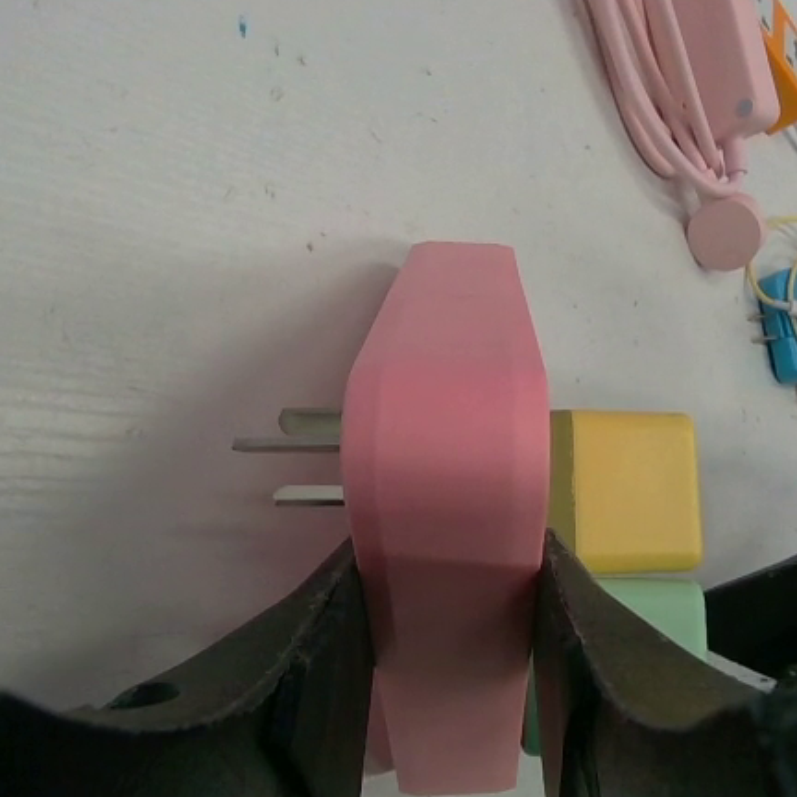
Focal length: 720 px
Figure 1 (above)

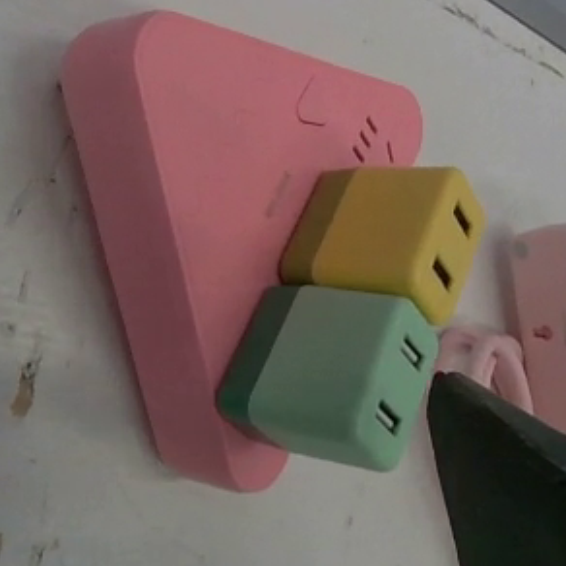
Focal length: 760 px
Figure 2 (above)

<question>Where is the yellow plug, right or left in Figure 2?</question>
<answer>right</answer>
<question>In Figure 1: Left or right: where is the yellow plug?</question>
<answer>right</answer>
